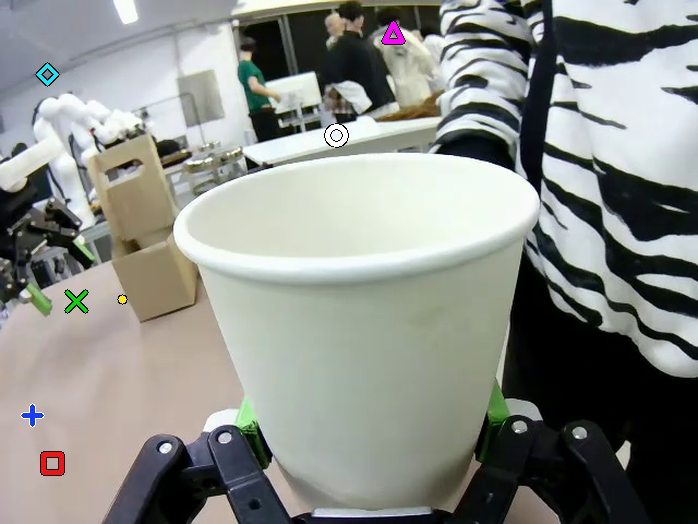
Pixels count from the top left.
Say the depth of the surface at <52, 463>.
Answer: ~26.3 cm
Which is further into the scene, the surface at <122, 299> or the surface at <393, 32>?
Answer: the surface at <393, 32>
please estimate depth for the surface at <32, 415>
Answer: ~32.4 cm
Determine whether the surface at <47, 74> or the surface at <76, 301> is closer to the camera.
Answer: the surface at <76, 301>
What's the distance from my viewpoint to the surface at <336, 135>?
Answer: ~164.7 cm
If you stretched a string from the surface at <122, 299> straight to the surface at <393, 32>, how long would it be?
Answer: ~310.5 cm
